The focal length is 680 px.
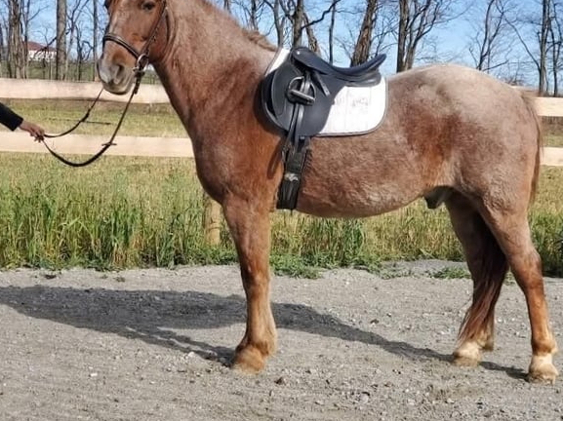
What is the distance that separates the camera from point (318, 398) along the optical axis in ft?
11.9

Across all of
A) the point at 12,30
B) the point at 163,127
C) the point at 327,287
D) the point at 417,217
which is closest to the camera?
the point at 327,287

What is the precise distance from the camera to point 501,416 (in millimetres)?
3402

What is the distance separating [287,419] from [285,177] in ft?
4.34

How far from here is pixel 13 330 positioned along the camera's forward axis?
4.74 metres

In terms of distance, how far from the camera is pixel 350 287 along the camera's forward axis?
618cm

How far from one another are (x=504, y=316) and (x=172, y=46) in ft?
10.9

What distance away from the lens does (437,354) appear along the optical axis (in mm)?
4434

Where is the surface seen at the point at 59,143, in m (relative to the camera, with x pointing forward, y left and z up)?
(6.75, 2.18, 0.66)

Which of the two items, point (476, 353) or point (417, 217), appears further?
point (417, 217)

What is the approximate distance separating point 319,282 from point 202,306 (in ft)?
4.26

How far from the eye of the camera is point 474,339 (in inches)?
165

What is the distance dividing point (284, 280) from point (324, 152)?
268cm

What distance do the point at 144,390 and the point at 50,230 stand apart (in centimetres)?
337

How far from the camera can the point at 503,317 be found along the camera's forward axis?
5.32m

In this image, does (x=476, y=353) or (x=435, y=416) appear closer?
(x=435, y=416)

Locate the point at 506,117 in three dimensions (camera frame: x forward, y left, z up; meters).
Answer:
(3.82, -1.28, 0.53)

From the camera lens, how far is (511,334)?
4.89 m

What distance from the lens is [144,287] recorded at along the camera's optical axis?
19.8ft

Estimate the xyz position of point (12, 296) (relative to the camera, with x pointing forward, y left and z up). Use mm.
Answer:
(5577, 2176, -698)

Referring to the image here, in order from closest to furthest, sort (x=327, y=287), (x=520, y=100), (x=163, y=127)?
(x=520, y=100), (x=327, y=287), (x=163, y=127)

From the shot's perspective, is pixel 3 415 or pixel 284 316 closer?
pixel 3 415

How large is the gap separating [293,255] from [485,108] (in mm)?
3498
